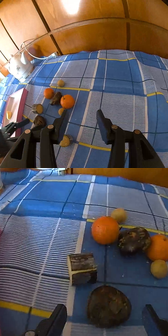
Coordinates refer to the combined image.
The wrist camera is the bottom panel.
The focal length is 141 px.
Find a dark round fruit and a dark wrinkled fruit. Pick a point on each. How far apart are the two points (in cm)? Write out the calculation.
Dark round fruit: at (109, 306), depth ≈ 12.8 cm
Dark wrinkled fruit: at (134, 240), depth ≈ 17.6 cm
Gap in the image plane ≈ 7.9 cm
Depth gap = 17.6 - 12.8 = 4.8 cm
Distance = √(gap in the image plane² + depth gap²) = √(7.9² + 4.8²) = 9.2 cm
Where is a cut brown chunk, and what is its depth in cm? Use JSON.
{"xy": [82, 268], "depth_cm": 13.5}
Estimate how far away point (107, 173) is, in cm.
35.5
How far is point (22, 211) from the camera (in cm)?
21.0
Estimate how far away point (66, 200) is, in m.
0.245
